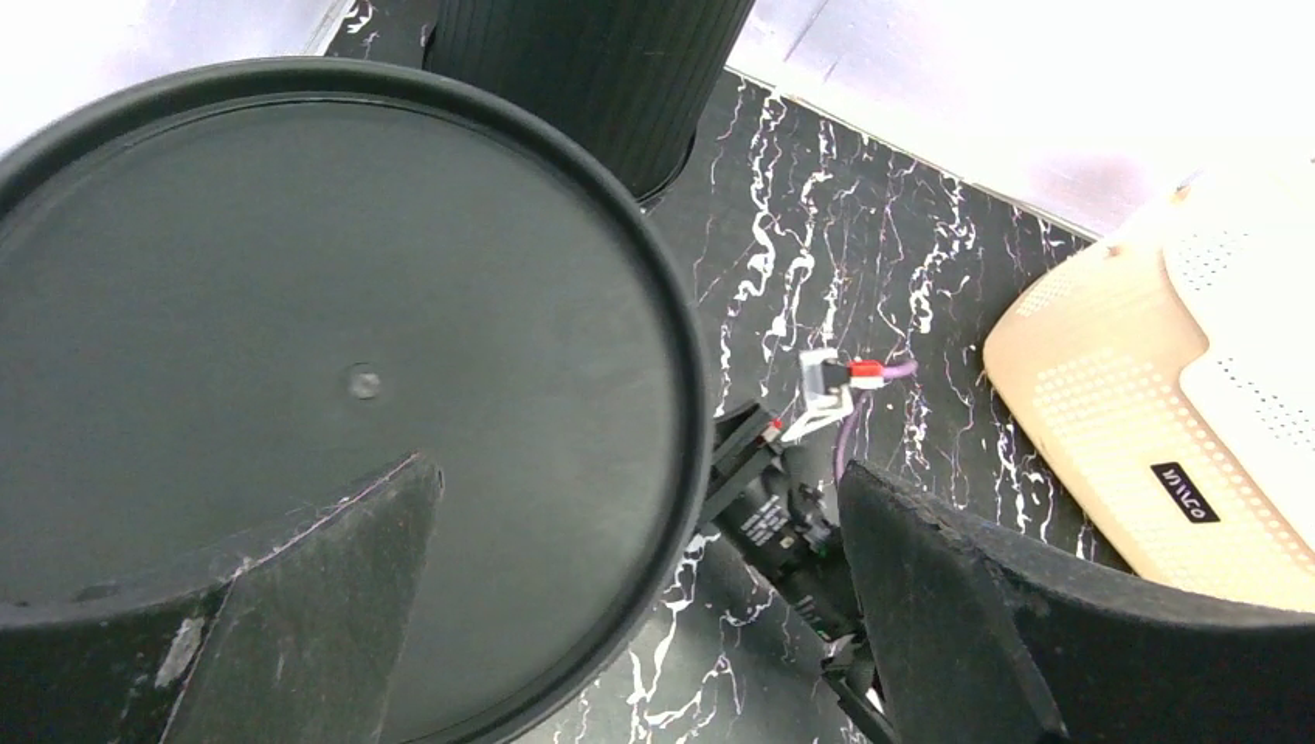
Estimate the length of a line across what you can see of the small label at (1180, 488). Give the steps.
Actual size ~ 5.7 cm
Opposite edges: (1163, 464), (1206, 523)
Apparent size = sqrt((1206 - 1163)**2 + (523 - 464)**2) = 73 px
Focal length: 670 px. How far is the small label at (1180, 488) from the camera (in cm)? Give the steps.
Depth = focal length * actual size / apparent size = 670 * 5.7 / 73 = 52.3 cm
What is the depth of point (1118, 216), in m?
0.741
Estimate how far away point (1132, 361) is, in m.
0.507
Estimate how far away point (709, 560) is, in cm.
49.3
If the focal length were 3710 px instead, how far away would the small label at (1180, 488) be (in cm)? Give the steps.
Depth = focal length * actual size / apparent size = 3710 * 5.7 / 73 = 289.7 cm
